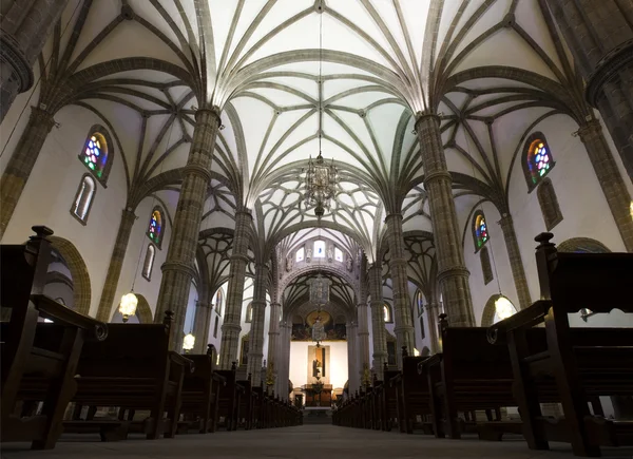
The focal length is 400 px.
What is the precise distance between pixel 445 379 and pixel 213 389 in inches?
175

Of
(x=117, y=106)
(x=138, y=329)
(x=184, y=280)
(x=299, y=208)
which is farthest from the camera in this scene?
(x=299, y=208)

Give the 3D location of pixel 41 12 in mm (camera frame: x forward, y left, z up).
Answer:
(5973, 4118, 3256)

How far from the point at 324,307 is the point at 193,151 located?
30947 millimetres

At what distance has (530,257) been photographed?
673 inches

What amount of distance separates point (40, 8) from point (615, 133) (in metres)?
8.51

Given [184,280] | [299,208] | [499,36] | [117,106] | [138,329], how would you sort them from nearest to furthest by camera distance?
[138,329] < [184,280] < [499,36] < [117,106] < [299,208]

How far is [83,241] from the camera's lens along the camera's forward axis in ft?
52.2

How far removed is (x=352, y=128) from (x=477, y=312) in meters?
11.8

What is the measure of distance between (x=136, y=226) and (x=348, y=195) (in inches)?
487

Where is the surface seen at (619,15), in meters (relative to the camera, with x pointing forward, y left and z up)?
(5.59, -4.26, 3.01)

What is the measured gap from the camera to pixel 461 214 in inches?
927

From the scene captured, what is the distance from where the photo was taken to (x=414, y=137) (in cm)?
1881

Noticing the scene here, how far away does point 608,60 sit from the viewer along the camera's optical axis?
546 centimetres

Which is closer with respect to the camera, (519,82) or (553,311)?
(553,311)

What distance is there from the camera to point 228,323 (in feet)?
57.0

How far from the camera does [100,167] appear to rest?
17.0 metres

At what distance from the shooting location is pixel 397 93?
1481 centimetres

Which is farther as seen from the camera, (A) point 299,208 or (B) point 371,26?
(A) point 299,208

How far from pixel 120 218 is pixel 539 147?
18.7m

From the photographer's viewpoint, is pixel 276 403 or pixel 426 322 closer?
pixel 276 403

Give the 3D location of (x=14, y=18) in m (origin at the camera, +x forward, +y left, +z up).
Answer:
(5.69, 4.31, 3.01)

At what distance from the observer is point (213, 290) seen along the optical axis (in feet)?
96.2
